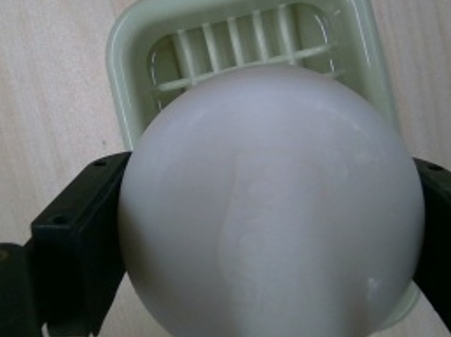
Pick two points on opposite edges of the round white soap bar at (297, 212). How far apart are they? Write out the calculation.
Real size ≈ 6.1 cm
Opposite edges: (119, 212), (422, 212)
Size in the image = 422 − 119 = 303 px
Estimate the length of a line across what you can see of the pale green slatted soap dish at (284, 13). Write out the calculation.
Real size ≈ 8.3 cm
Opposite edges: (107, 64), (377, 38)
Size in the image = √((377 − 107)² + (64 − 38)²) = 271 px
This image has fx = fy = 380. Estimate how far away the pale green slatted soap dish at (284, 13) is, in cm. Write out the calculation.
Distance from the camera = focal length × real size / size in the image = 380 × 8.3 / 271 = 11.6 cm
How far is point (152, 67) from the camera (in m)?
0.135
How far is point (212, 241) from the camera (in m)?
0.071
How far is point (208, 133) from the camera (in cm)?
7.1
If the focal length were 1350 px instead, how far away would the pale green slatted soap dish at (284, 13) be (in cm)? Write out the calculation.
Distance from the camera = focal length × real size / size in the image = 1350 × 8.3 / 271 = 41.3 cm
